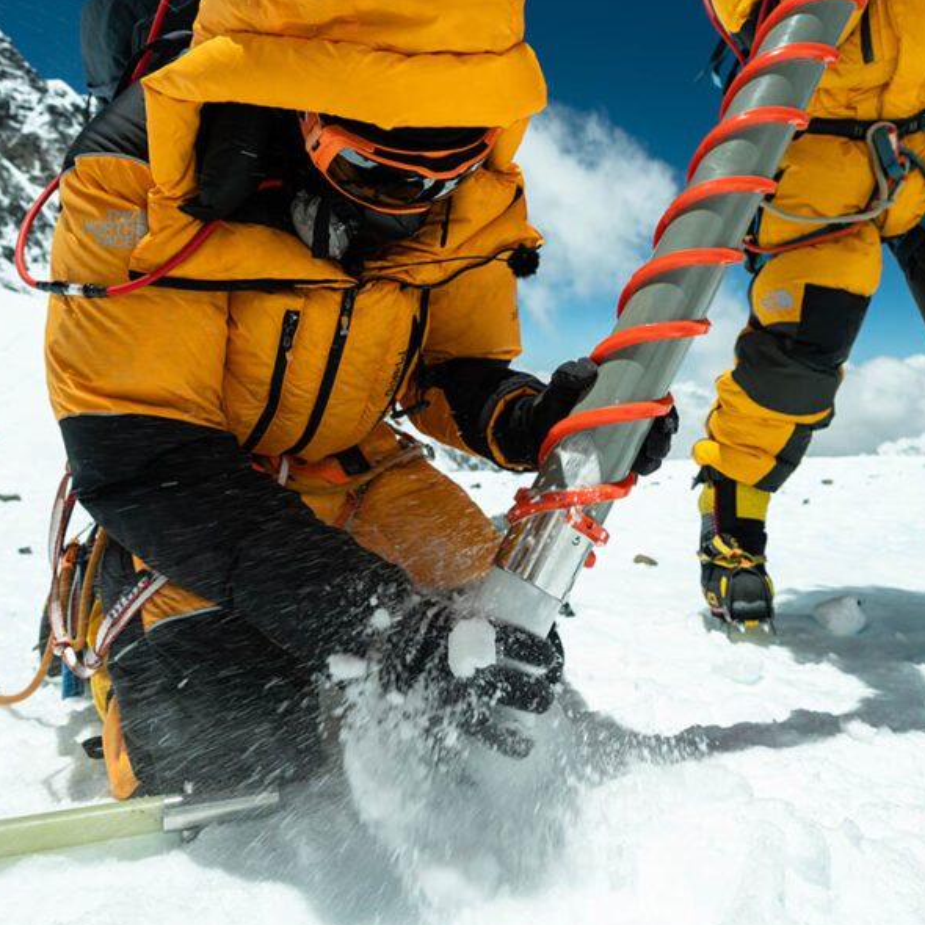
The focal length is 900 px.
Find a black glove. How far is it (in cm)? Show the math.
Position in the image: (482, 684)
Edge pixels: (386, 640), (551, 701)
Size in the image = sqrt((551 - 386)^2 + (701 - 640)^2) = 176 px
Physical size ≈ 16.4 cm
Depth = focal length * physical size / size in the image = 900 * 16.4 / 176 = 83.9 cm
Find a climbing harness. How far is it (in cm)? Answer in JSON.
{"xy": [886, 179], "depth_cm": 134.9}
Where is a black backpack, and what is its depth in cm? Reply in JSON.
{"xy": [134, 19], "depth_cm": 108.9}
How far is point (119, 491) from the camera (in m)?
0.926
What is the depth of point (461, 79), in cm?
79.0
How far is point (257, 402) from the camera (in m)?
1.067
